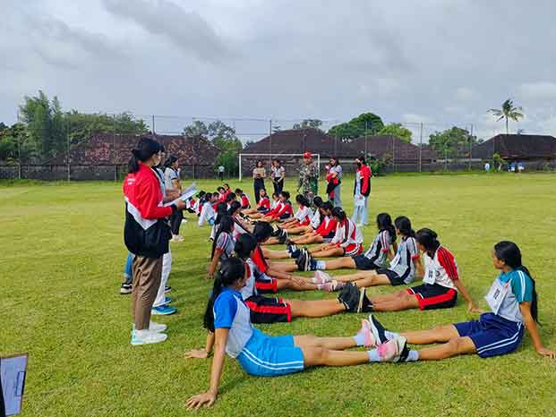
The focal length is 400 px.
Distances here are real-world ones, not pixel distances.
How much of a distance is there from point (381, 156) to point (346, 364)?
45907 millimetres

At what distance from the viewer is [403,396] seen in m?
3.23

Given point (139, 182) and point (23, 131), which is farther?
point (23, 131)

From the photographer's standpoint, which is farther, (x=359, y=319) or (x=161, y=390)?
(x=359, y=319)

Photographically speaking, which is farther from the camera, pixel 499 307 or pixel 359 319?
pixel 359 319

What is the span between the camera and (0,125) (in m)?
46.2

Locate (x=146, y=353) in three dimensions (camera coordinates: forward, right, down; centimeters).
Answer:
(411, -134, 148)

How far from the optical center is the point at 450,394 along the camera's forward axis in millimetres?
3271

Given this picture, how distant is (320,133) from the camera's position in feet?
143

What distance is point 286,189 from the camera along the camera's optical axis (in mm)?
26526

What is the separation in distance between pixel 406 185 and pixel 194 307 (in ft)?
81.8

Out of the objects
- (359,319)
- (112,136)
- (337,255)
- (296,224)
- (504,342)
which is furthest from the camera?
(112,136)

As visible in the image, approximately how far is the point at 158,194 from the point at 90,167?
32.9 meters

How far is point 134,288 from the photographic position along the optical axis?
4.40 metres

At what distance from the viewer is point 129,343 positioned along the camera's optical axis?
171 inches

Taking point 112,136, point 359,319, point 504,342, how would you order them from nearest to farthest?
point 504,342, point 359,319, point 112,136

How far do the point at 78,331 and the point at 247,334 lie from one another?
2376 mm

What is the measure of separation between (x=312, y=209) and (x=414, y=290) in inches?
299

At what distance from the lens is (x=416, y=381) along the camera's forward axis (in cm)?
344

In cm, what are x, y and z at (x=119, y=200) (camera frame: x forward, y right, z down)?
(1971, -770, -37)

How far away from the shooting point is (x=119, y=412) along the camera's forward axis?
3.15 m

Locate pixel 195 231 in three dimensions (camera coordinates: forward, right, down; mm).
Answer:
(11348, -2308, 640)

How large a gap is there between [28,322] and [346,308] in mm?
3896
